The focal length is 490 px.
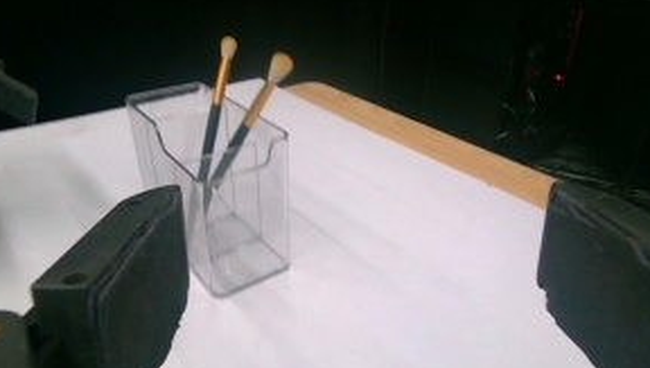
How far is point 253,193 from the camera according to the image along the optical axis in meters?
0.301

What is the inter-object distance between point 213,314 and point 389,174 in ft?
0.758

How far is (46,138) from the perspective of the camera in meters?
0.523

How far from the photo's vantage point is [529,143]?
1927 millimetres

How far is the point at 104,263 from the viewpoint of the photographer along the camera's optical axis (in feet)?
0.219

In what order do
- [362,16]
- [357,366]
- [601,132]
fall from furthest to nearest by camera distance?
[601,132]
[362,16]
[357,366]

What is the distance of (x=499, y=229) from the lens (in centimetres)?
39.5

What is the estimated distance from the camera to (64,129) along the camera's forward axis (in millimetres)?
545

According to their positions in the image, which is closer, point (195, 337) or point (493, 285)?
point (195, 337)

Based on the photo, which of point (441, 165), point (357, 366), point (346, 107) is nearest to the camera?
point (357, 366)

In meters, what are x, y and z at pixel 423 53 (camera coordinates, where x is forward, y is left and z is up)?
(1.671, -0.334, 0.446)

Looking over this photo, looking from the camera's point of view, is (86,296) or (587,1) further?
(587,1)

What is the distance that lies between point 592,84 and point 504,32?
23.13 inches

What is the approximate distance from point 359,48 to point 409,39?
0.228 metres

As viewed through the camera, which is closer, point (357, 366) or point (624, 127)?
point (357, 366)

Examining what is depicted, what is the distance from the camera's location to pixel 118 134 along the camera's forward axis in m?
0.542

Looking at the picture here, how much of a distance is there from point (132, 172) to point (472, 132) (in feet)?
4.767

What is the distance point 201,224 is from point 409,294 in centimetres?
14.2

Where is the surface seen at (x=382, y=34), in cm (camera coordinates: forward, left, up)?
(157.7, -18.5, 47.9)

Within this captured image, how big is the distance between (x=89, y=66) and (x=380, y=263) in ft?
2.711

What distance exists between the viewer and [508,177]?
1.677 feet

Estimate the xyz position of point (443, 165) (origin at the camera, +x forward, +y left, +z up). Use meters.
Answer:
(0.489, -0.118, 0.018)

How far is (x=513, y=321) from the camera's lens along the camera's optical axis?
0.306 metres
